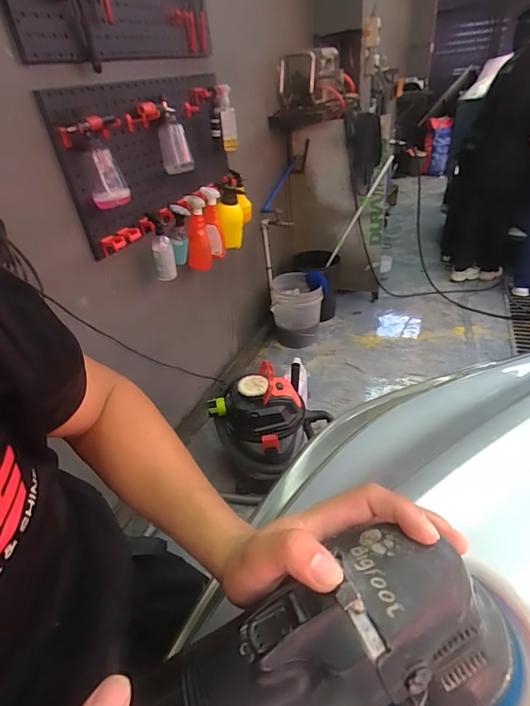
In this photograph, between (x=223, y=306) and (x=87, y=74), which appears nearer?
(x=87, y=74)

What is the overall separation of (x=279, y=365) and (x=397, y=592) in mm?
2024

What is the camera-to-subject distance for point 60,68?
975mm

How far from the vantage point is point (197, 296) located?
5.519 feet

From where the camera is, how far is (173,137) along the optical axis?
136.0cm

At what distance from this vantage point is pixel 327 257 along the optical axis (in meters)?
2.547

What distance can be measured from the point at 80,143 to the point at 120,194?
0.502 feet

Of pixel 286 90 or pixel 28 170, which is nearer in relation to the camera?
pixel 28 170

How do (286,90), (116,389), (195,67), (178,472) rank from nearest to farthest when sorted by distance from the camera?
1. (178,472)
2. (116,389)
3. (195,67)
4. (286,90)

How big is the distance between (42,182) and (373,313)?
2110 millimetres

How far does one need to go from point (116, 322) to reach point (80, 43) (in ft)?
2.685

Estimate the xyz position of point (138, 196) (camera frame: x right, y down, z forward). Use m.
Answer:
(-0.440, -0.546, 1.373)

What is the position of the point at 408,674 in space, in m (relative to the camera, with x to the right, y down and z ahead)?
(0.074, 0.165, 0.202)

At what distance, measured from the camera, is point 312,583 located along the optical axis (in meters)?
0.216

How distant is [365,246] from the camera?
8.558 ft

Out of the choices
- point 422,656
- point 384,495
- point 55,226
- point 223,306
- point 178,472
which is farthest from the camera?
point 223,306

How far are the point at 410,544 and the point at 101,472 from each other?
0.276 metres

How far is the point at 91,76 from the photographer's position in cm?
106.0

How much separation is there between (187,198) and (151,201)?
5.21 inches

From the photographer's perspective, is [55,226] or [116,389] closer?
[116,389]

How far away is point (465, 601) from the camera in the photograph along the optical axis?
21.3 centimetres

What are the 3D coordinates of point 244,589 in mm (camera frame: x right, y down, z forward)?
(-13, 143, 238)

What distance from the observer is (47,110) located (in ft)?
3.227
